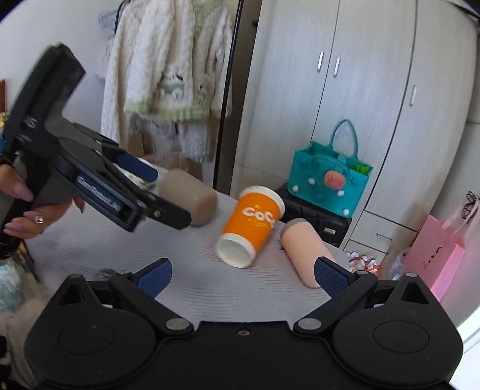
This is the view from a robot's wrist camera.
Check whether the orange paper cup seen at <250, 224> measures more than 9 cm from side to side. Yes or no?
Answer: No
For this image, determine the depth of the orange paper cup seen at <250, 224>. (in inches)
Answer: 13 in
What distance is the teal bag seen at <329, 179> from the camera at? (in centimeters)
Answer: 75 cm
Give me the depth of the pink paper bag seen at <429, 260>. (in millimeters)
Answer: 583 mm
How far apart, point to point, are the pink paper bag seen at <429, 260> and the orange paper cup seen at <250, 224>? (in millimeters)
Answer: 729 mm
